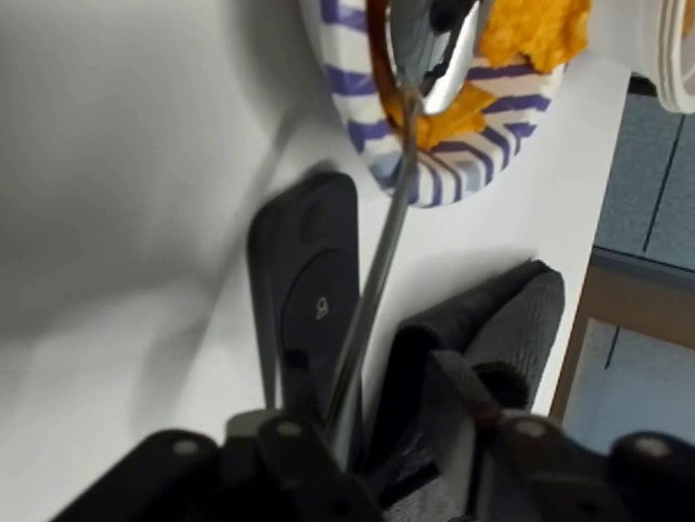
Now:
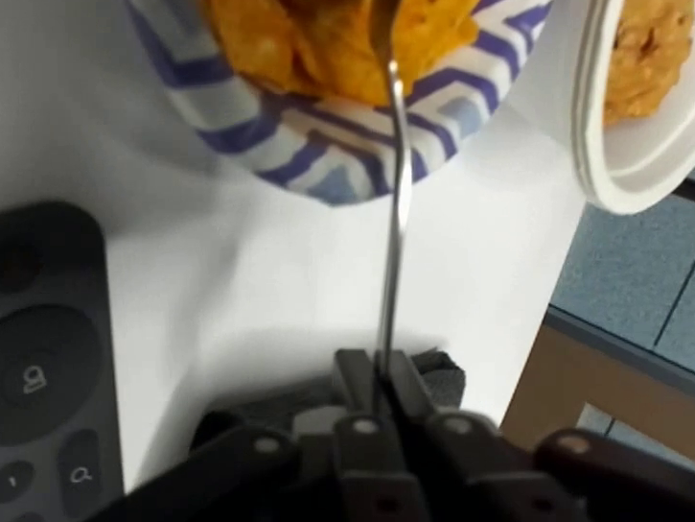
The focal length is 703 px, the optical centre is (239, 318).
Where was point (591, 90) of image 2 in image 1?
[676, 17]
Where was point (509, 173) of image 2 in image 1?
[575, 100]
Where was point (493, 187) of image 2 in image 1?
[565, 114]
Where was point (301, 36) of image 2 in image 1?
moved
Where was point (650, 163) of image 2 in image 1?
out of view
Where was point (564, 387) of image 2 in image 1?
hidden
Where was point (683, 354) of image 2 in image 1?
[672, 253]
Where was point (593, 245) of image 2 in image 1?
hidden
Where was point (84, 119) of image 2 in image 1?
[340, 109]
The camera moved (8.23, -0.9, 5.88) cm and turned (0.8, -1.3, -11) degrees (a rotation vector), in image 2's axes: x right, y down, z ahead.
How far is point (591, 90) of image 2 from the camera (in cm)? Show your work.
In image 1: (676, 17)
Lens distortion: small
Without the rotation = (676, 17) rotated by (-0.8, 1.3, 11) degrees = (745, 115)
Shift in x = 745 - 591 = 154 px
Pixels from centre = 745 - 239 = 506 px
Depth = (focal length · move right - pixels from centre · move ahead) / shift = (703 · 8.23 - 506 · 5.88) / 154 = (5785.69 - 2975.28) / 154 = 2810.41 / 154 = 18.2 cm
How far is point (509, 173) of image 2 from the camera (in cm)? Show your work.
In image 1: (575, 100)
Lens distortion: small
Without the rotation = (575, 100) rotated by (-0.8, 1.3, 11) degrees = (628, 178)
Shift in x = 628 - 509 = 119 px
Pixels from centre = 628 - 239 = 389 px
Depth = (focal length · move right - pixels from centre · move ahead) / shift = (703 · 8.23 - 389 · 5.88) / 119 = (5785.69 - 2287.32) / 119 = 3498.37 / 119 = 29.4 cm
